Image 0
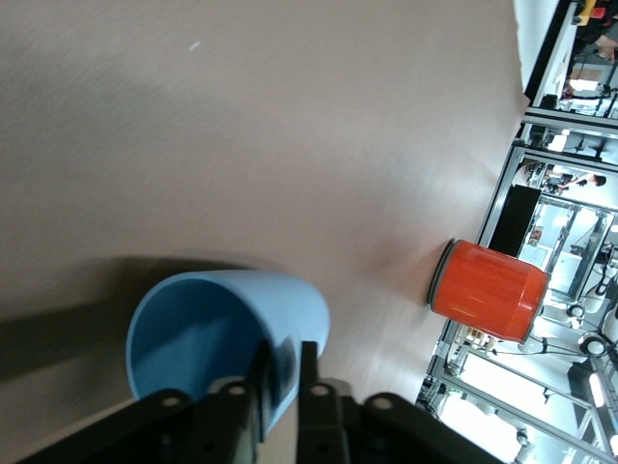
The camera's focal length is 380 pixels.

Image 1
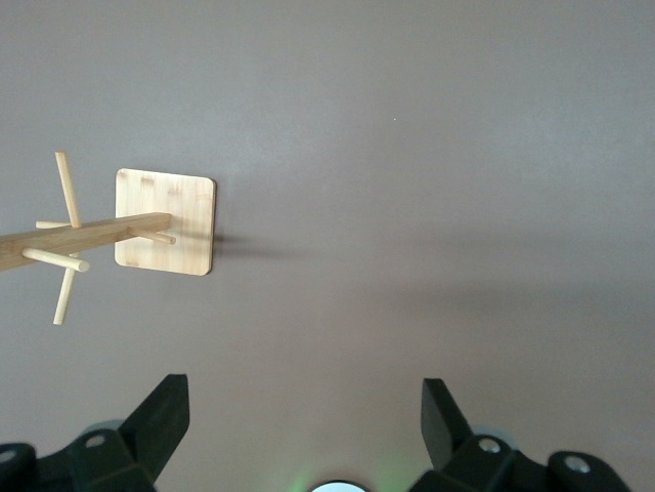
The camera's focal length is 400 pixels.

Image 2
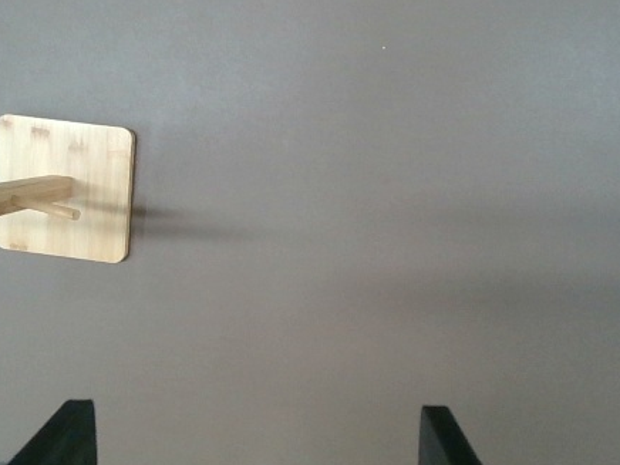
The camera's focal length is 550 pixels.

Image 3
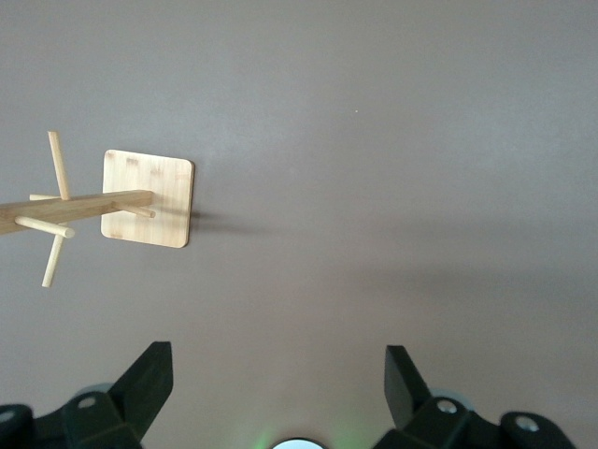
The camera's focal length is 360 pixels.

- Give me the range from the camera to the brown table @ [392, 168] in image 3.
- I'd estimate 62.9 cm.
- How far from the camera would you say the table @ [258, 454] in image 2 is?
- It's 69.7 cm away.
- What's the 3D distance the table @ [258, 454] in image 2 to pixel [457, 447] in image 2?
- My estimate is 62.4 cm.
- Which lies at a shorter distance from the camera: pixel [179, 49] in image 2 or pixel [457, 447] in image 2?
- Looks like pixel [457, 447] in image 2.
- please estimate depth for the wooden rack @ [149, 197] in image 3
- Somewhere near 63.4 cm.
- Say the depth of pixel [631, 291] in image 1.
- Its depth is about 63.2 cm.
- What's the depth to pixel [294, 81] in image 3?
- Close to 61.5 cm.
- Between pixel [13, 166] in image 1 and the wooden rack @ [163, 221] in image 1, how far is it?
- Best guess: 28.4 cm.
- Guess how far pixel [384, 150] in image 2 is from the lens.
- The camera is 63.0 cm from pixel [384, 150] in image 2.
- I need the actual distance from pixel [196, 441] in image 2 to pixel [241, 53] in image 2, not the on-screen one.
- Straight line: 47.8 cm.
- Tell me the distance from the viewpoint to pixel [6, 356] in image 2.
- I'd estimate 68.2 cm.
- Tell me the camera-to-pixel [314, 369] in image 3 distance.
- That's 69.2 cm.
